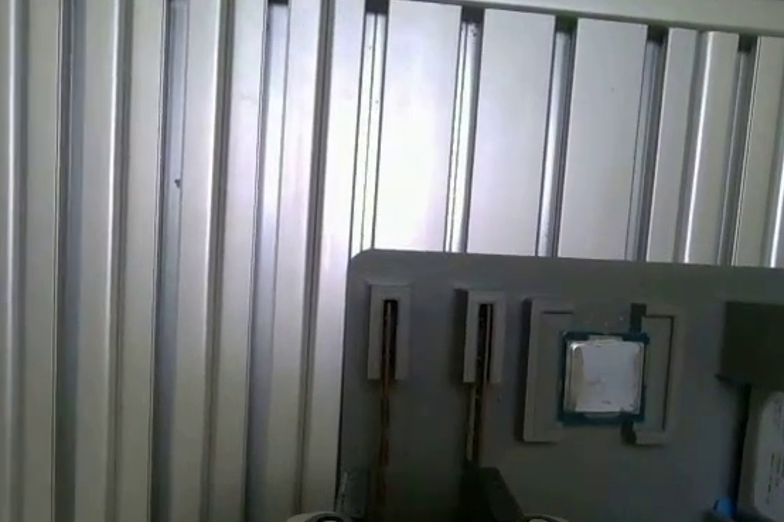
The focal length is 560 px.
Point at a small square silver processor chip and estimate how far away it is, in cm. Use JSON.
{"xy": [604, 364], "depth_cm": 22.2}
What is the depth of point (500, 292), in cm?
20.8
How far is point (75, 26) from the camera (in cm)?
22.1
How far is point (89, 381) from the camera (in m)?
0.23
